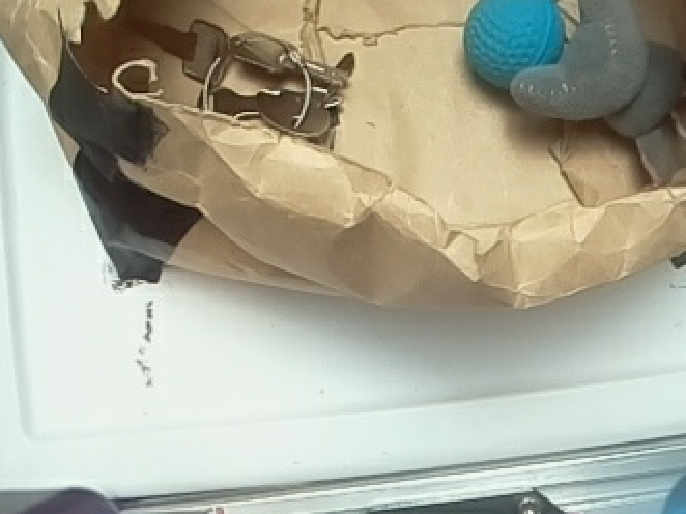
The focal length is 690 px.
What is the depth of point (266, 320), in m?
0.299
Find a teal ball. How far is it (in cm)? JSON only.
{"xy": [515, 32], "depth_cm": 26.9}
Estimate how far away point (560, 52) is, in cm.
27.2
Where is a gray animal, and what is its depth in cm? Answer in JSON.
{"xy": [599, 63], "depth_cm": 25.7}
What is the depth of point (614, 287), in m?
0.290
